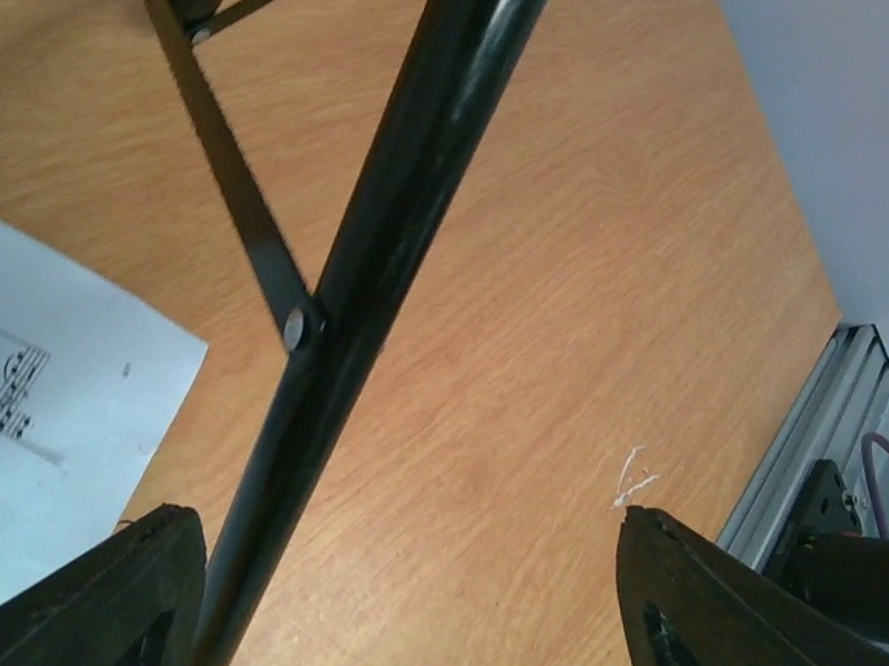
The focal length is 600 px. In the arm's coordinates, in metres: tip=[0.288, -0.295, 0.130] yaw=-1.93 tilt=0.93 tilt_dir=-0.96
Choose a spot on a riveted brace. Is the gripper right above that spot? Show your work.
Riveted brace: at (235, 180)
Spot straight below the gripper: (182, 514)
Offset right in the picture: about -0.026 m (as if seen from straight overhead; perspective puts the point's pixel right of the landing spot)
Offset up in the picture: about 0.065 m
Picture right, in the arm's axes = (cos(yaw), sin(yaw)) = (cos(-1.93), sin(-1.93)) = (-0.352, -0.936)
Picture up, in the arm's axes = (-sin(yaw), cos(yaw)) = (0.936, -0.352)
Move = offset right * picture right + offset up * picture up = -0.026 * (-0.352, -0.936) + 0.065 * (0.936, -0.352) = (0.070, 0.001) m
Target = tip + move = (0.288, -0.295) + (0.070, 0.001) = (0.358, -0.294) m
Distance to move = sqrt(0.070^2 + 0.001^2) = 0.070 m
Lined up (within 0.02 m)? 0.070 >= 0.02, so no
